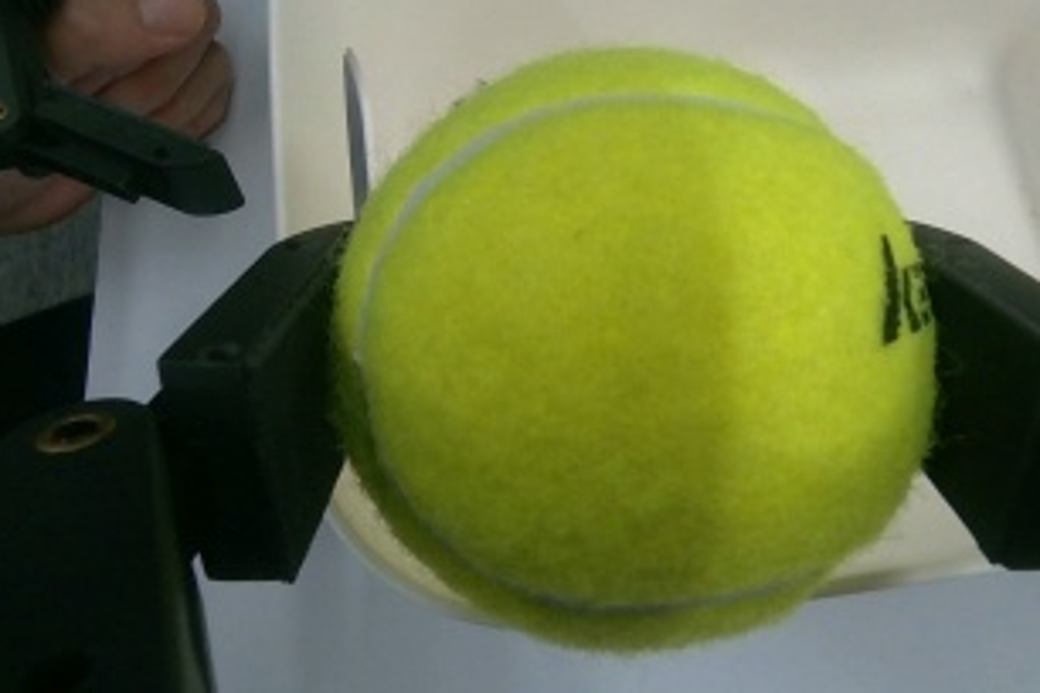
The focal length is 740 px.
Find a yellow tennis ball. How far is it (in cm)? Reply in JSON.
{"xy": [637, 327], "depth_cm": 7.2}
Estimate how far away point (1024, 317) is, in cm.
7.7
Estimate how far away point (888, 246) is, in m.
0.081
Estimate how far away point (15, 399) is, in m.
0.369
